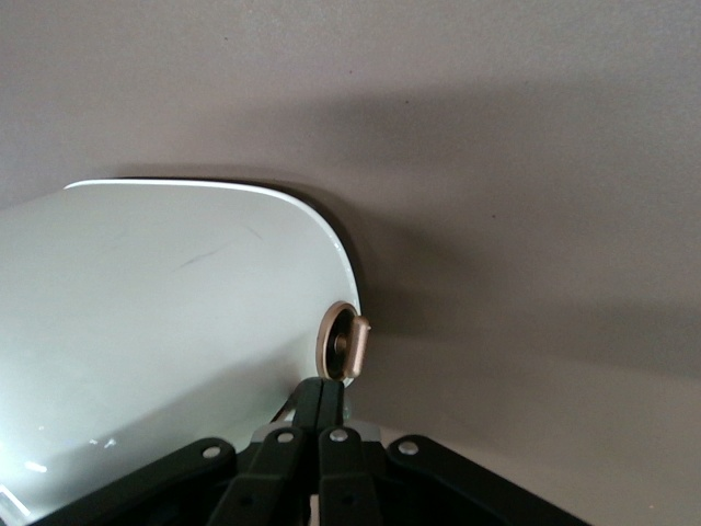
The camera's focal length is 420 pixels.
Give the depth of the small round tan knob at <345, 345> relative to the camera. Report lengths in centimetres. About 20.0 cm.
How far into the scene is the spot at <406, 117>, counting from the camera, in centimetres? That's 18.1 cm.
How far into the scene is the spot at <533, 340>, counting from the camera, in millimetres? Somewhere near 204 mm.
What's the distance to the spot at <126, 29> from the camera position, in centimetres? Approximately 21.9 cm.
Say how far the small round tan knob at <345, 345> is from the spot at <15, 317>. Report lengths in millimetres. 125 mm or so.
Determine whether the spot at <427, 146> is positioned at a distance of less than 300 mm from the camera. yes
